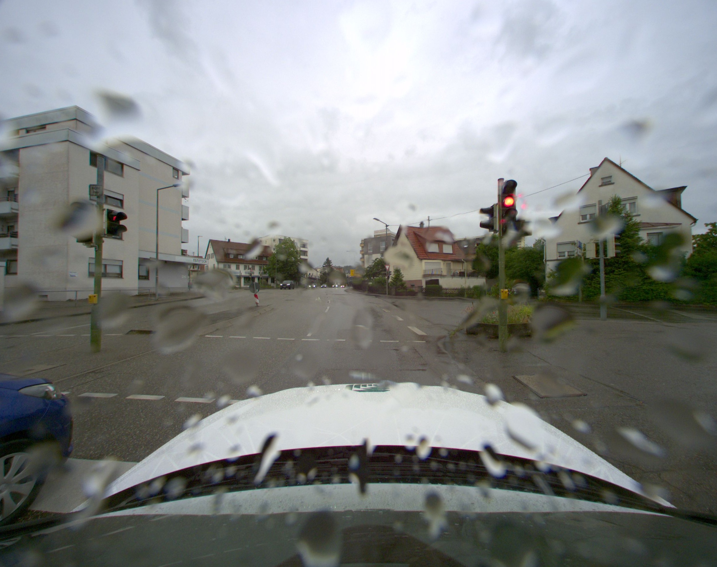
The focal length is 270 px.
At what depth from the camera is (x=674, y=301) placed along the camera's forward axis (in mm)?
16578

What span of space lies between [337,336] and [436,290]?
23472mm

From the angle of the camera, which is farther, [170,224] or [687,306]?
[170,224]

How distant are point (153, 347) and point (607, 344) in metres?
9.96

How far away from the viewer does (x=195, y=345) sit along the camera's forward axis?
258 inches

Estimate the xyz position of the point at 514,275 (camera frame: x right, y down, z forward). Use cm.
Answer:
(1675, -68, 2978)

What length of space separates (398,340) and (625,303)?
776 inches

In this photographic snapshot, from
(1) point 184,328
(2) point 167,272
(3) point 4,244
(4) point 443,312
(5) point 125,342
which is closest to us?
(5) point 125,342

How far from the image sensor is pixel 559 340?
6144 mm

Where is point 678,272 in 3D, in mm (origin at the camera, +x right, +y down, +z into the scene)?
(19633, -577, 16748)

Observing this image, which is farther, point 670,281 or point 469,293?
point 469,293

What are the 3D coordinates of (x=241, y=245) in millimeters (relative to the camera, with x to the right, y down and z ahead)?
(-35342, -10229, 77625)

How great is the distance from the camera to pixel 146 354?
5597 millimetres

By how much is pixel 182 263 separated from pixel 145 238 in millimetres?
4966

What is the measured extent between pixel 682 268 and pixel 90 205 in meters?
27.5

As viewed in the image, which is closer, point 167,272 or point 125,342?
point 125,342

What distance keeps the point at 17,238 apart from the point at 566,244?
44311 millimetres

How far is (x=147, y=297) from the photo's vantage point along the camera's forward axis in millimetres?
23615

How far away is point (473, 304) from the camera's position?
8.04 m

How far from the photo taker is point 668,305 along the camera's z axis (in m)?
16.1

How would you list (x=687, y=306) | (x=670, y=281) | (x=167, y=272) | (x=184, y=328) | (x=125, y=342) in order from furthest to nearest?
1. (x=167, y=272)
2. (x=670, y=281)
3. (x=687, y=306)
4. (x=184, y=328)
5. (x=125, y=342)

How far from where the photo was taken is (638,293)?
17510 mm

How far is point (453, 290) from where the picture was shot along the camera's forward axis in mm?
26402
